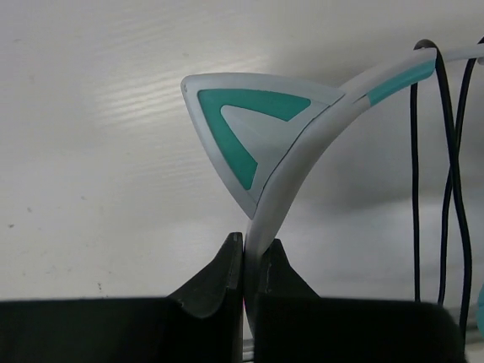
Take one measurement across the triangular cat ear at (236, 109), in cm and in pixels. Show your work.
Real span ≈ 4.0 cm
Opposite edges: (190, 76), (289, 149)
Span in the image = sqrt((289 - 190)^2 + (149 - 76)^2) = 123 px
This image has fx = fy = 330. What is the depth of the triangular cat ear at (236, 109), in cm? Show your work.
Distance from the camera = focal length * real span / span in the image = 330 * 4.0 / 123 = 10.7 cm
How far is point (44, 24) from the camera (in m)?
0.233
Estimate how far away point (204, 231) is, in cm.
28.7
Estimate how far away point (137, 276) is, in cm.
30.4
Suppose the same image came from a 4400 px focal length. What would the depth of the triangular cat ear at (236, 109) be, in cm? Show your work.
Distance from the camera = focal length * real span / span in the image = 4400 * 4.0 / 123 = 143.1 cm
